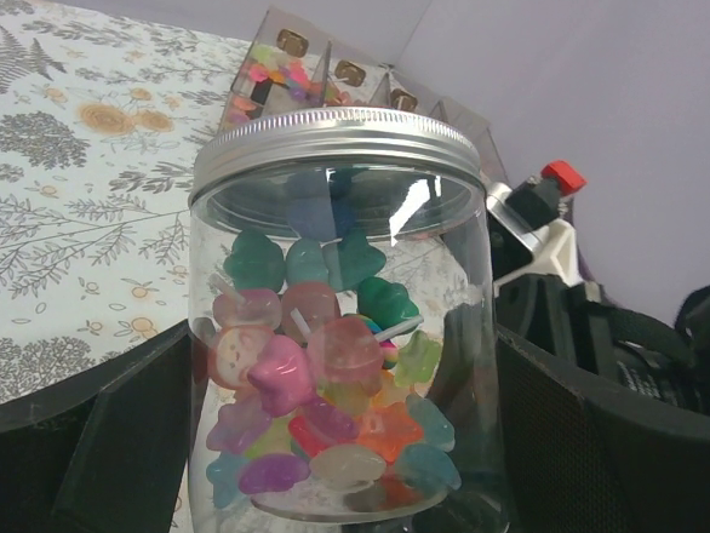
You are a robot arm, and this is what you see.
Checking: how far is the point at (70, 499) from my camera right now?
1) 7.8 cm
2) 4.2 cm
1
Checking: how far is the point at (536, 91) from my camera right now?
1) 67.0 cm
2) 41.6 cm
1
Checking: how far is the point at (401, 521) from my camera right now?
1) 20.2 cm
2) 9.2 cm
2
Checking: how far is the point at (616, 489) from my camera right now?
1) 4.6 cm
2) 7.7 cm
2
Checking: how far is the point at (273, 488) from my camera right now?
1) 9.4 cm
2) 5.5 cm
1
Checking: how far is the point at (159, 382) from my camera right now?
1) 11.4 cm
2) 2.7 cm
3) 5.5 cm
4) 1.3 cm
1
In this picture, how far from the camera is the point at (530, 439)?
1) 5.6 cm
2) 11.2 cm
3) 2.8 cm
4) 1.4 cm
2
